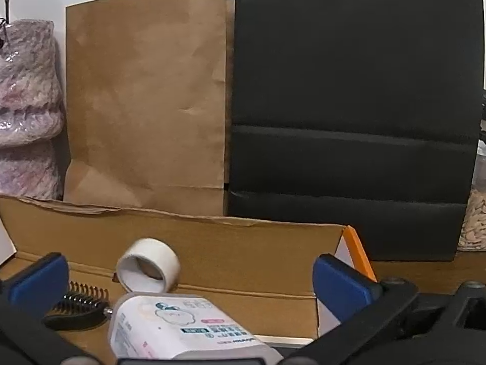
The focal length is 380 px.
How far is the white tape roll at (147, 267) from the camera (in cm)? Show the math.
Real size ≈ 5.0 cm
Edges: (118, 263), (179, 267)
Apparent size = √((179 - 118)² + (267 - 263)²) = 61 px
Depth = focal length × real size / apparent size = 380 × 5.0 / 61 = 31.1 cm
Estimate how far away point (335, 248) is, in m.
0.271
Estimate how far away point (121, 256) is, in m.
0.316
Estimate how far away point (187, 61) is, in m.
0.383
